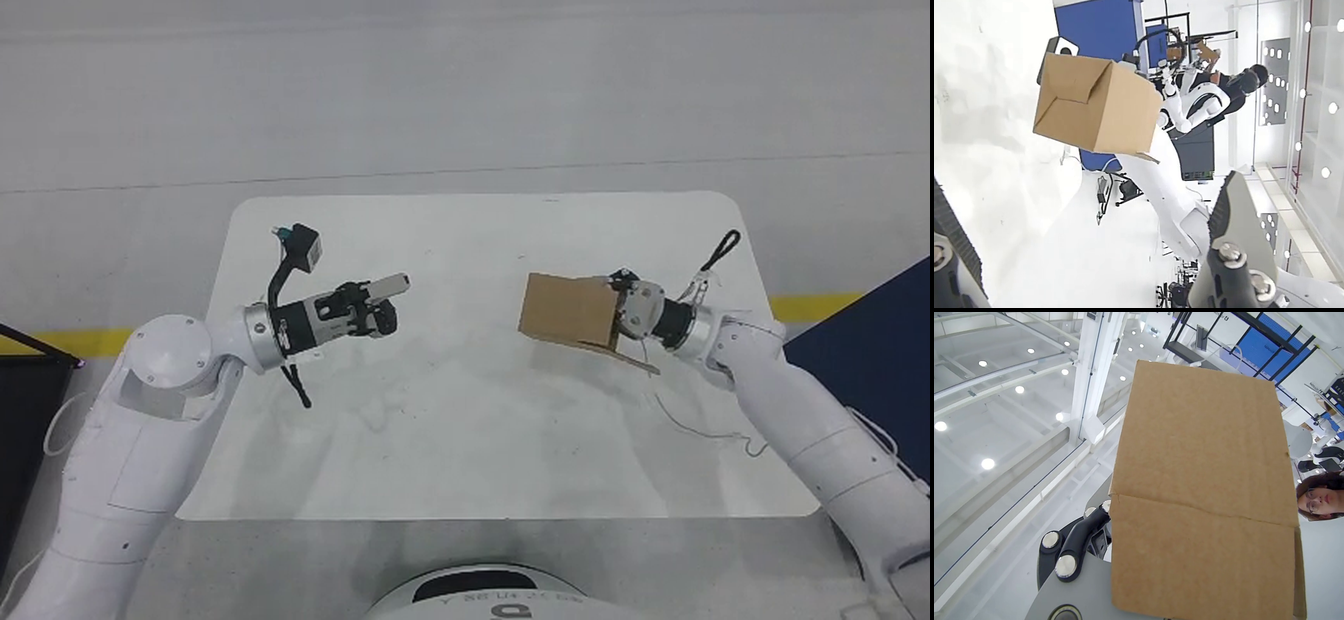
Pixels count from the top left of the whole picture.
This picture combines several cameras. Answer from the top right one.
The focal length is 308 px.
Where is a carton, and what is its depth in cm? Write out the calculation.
Pixel: (1096, 102)
Edges: (1090, 151), (1106, 59)
Size in pixels = √((1106 − 1090)² + (151 − 59)²) = 93 px
True size ≈ 8.1 cm
Depth = focal length × true size ÷ size in pixels = 308 × 8.1 ÷ 93 = 26.8 cm
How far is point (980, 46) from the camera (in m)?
0.430
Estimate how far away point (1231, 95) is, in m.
2.470
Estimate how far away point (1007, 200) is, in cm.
47.5
